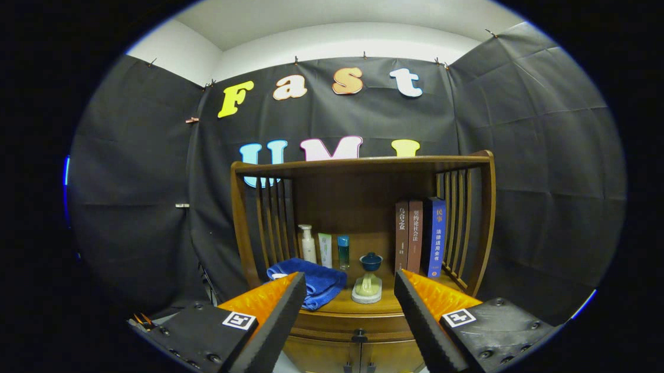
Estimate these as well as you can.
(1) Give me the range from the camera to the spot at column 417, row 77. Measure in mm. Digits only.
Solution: 1062
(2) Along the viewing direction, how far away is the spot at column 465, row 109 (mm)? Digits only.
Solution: 925
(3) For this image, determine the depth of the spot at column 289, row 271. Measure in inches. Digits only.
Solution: 18.2
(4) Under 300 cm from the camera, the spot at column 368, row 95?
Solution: Yep.
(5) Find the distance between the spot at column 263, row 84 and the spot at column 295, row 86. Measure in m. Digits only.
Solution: 0.264
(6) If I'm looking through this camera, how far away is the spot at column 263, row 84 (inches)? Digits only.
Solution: 45.9
